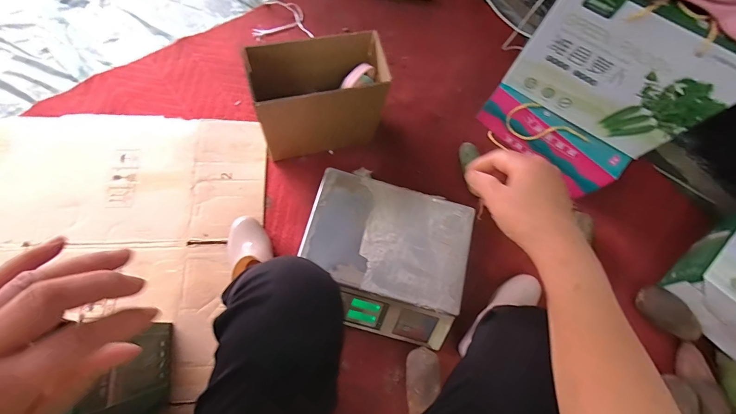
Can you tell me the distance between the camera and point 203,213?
75.7 cm

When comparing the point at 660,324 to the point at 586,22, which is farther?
the point at 660,324

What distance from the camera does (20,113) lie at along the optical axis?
820mm

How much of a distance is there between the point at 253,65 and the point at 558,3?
0.585 metres

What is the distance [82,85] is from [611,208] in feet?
4.644

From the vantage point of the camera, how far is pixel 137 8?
94.5 cm

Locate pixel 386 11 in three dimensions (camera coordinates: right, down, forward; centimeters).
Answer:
(5.8, -61.0, 104.3)

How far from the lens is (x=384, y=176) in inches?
34.33

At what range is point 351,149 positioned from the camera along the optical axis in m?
0.817

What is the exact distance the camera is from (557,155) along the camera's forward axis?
79.5 centimetres

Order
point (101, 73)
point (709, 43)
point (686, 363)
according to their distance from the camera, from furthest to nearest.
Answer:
point (101, 73) → point (686, 363) → point (709, 43)

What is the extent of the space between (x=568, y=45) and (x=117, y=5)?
3.797 ft

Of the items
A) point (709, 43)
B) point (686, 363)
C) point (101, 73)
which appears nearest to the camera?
point (709, 43)

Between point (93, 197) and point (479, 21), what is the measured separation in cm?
112.2

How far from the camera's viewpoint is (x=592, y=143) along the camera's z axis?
30.30 inches

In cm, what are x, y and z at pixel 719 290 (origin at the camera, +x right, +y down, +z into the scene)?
(72.2, 17.1, 68.8)

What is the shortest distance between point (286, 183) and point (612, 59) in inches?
28.23

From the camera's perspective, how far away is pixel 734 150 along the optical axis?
83.4 centimetres

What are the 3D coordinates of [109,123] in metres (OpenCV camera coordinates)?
(-0.618, -0.200, 0.799)

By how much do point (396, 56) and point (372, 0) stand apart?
0.237 metres

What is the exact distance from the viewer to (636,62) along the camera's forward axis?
0.618 m

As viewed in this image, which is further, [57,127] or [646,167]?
[646,167]

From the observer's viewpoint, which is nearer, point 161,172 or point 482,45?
point 161,172
